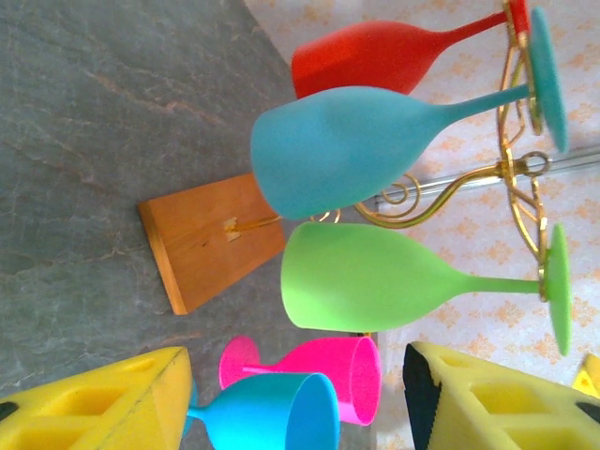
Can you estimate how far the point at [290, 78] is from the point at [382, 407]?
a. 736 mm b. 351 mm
a
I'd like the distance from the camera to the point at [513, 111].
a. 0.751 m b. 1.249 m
a
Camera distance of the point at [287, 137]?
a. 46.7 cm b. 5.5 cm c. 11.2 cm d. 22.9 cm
d
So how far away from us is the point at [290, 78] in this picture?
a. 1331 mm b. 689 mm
b
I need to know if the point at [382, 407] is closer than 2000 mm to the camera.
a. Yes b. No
a
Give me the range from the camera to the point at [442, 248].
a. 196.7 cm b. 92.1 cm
b
